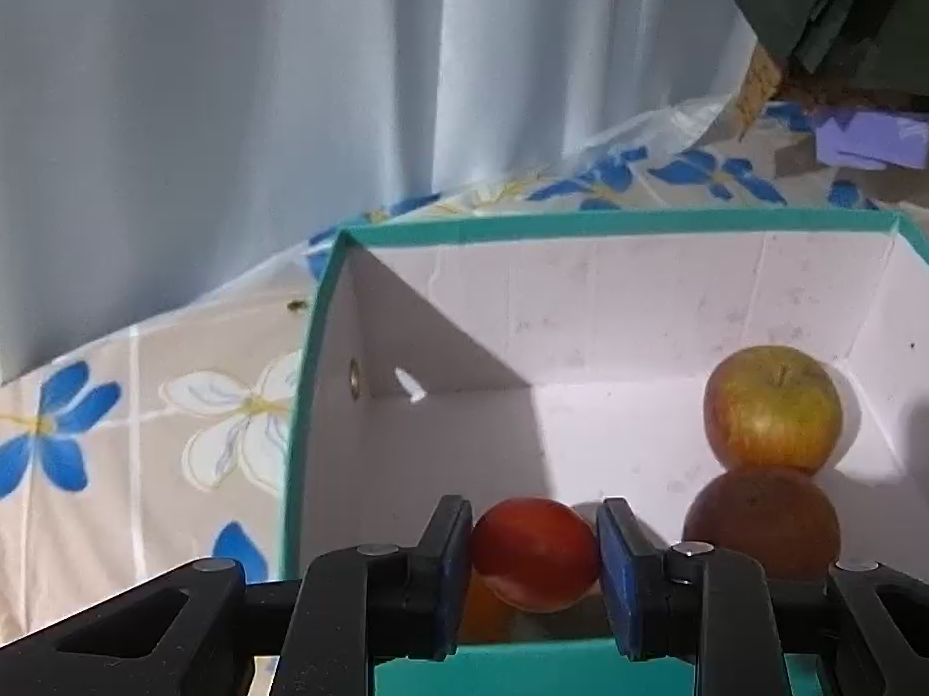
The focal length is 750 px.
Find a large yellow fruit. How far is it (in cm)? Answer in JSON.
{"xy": [774, 408], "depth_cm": 32.7}
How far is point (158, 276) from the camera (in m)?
0.452
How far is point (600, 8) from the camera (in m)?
0.530
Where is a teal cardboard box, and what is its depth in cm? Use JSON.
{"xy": [485, 358], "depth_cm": 39.3}
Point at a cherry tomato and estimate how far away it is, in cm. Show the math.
Pixel: (535, 552)
Edge pixels: (535, 498), (535, 612)
Size in pixels = 612 - 498 = 114 px
Actual size ~ 2.3 cm
Distance = focal length * actual size / size in pixels = 750 * 2.3 / 114 = 15.1 cm
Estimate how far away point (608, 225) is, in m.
0.349
